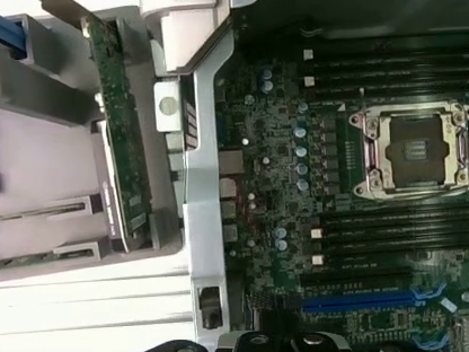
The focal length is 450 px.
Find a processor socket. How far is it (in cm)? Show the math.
Position in the image: (416, 157)
Endpoints: (363, 154), (468, 147)
Apparent size = √((468 - 363)² + (154 - 147)²) = 105 px
Physical size ≈ 8.4 cm
Depth = focal length · physical size / apparent size = 450 · 8.4 / 105 = 36.0 cm
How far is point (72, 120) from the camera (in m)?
0.345
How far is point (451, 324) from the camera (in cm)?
36.0
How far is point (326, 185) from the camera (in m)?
0.355
